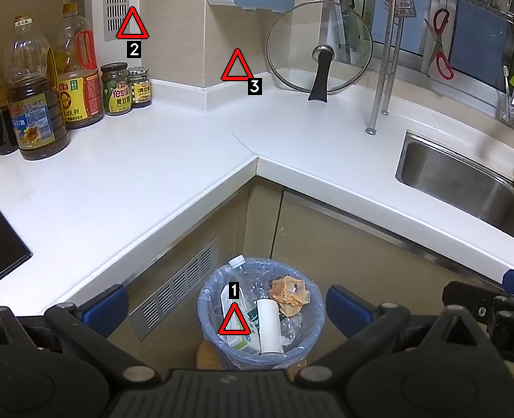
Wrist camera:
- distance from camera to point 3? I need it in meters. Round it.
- 0.73 m
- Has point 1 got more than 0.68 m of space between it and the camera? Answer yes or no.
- No
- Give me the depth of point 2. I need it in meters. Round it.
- 0.62 m
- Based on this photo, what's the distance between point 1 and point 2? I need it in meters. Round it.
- 0.73 m
